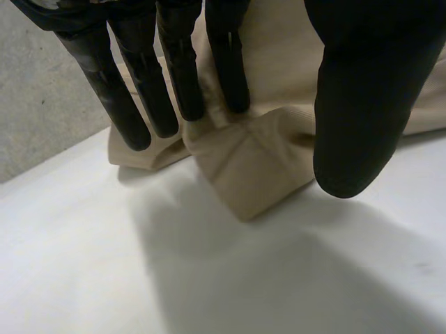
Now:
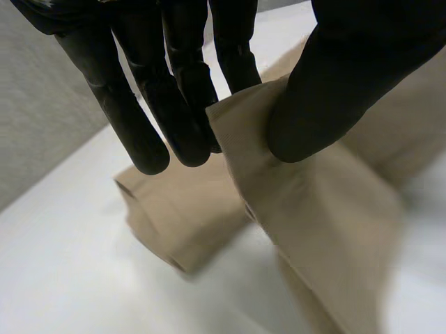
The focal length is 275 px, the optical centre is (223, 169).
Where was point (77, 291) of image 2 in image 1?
[37, 298]
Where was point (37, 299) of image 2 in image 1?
out of view
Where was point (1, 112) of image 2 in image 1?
[52, 53]
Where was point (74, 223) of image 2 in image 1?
[85, 197]
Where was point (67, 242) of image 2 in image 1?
[65, 219]
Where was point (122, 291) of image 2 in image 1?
[94, 324]
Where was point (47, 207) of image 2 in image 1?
[68, 171]
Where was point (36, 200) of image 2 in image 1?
[63, 162]
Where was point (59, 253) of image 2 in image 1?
[50, 232]
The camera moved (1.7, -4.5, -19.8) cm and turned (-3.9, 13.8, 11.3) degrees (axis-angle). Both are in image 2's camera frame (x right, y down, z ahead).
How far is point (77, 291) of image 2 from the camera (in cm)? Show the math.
In image 1: (37, 298)
Lens distortion: small
With the camera's turn undone = (37, 298) rotated by (3.9, -13.8, -11.3) degrees = (-34, 346)
Disparity in x = -34 - 77 = -111 px
Pixels from centre = -34 - 223 = -257 px
Depth = (focal length · move right - pixels from centre · move ahead) / disparity = (275 · 1.7 - (-257) · (-19.8)) / (-111) = (467.5 - 5088.6) / (-111) = -4621.1 / (-111) = 41.6 cm
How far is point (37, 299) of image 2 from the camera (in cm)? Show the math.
In image 1: out of view, so can't triangulate
Depth by eye ≈ 42.8 cm
